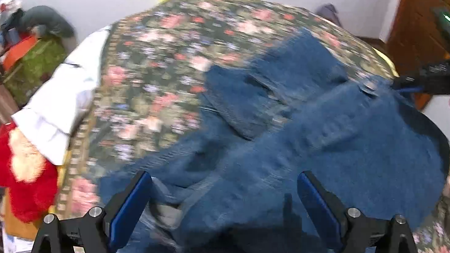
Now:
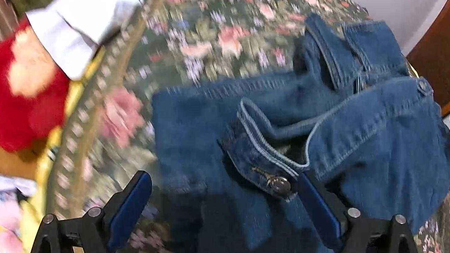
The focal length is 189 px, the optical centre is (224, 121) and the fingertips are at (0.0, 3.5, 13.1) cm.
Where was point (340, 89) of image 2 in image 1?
[251, 136]
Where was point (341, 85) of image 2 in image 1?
[248, 132]
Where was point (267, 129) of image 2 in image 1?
[161, 198]
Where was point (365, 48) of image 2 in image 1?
[279, 76]
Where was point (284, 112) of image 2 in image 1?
[186, 176]
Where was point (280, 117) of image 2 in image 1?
[184, 181]
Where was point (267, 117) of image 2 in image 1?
[167, 186]
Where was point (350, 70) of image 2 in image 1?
[253, 114]
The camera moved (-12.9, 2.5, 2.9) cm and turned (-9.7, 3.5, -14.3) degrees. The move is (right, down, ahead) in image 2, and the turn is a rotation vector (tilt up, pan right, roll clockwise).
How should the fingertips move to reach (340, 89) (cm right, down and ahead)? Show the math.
In image 1: (251, 136)
Lens distortion: too large to triangulate
Depth by eye: about 20.0 cm
Right of the camera: about 14.5 cm
Down from the camera: about -3.9 cm
From the fingertips = (right, down, depth) - fingertips = (14.5, -3.9, 20.0) - (0.0, 3.5, 13.1) = (14.5, -7.4, 6.9) cm
Between the fingers? no
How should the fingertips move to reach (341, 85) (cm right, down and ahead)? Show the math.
In image 1: (248, 132)
Lens distortion: too large to triangulate
Depth by eye: about 19.9 cm
Right of the camera: about 14.5 cm
Down from the camera: about -4.5 cm
From the fingertips = (right, down, depth) - fingertips = (14.5, -4.5, 19.9) - (0.0, 3.5, 13.1) = (14.5, -8.0, 6.8) cm
Between the fingers? no
